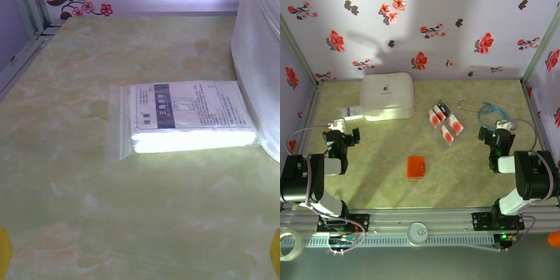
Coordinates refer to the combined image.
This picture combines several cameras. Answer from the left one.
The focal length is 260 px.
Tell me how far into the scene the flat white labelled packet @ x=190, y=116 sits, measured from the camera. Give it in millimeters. 207 mm from the camera.
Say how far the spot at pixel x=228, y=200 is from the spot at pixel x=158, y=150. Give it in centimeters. The distance is about 6.4 cm.
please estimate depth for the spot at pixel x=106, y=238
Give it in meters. It's about 0.171 m away.
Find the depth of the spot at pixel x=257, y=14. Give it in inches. The camera is 7.9 in from the spot at pixel x=257, y=14.
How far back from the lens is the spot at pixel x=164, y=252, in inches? Maybe 6.4 in.
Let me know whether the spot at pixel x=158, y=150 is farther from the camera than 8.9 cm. yes
